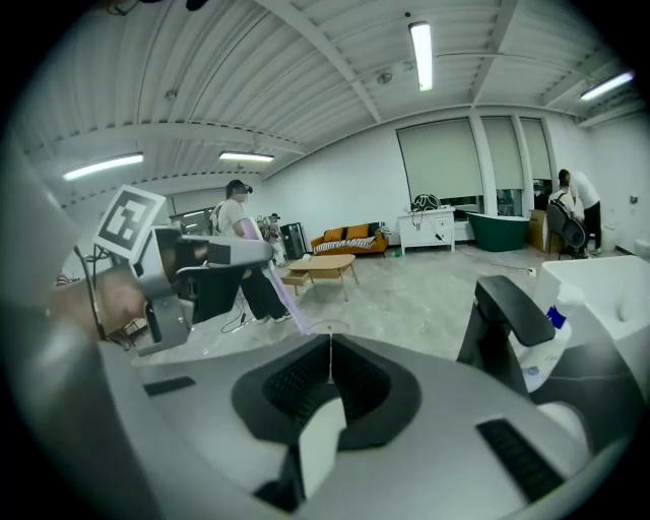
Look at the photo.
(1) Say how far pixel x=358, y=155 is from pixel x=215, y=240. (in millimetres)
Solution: 3797 mm
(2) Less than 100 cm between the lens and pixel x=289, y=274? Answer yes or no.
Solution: no
